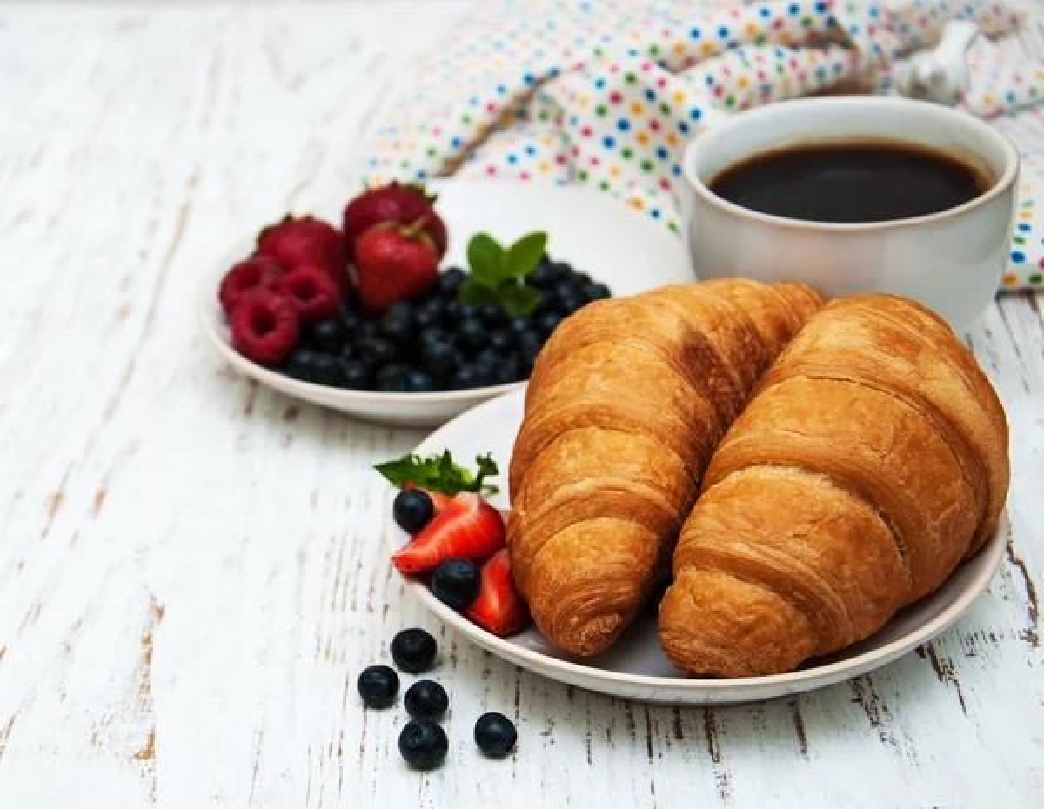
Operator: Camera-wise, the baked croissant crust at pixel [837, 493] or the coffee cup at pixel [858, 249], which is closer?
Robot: baked croissant crust
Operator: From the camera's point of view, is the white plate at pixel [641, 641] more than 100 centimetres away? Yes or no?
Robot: No.
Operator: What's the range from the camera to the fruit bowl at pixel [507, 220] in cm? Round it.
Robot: 86
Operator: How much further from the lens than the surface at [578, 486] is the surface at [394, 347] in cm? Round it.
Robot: 16
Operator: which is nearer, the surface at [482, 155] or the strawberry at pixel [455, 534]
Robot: strawberry at pixel [455, 534]
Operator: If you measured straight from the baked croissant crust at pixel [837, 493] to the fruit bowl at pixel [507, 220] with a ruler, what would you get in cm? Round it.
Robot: 33
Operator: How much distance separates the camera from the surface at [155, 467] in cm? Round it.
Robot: 72
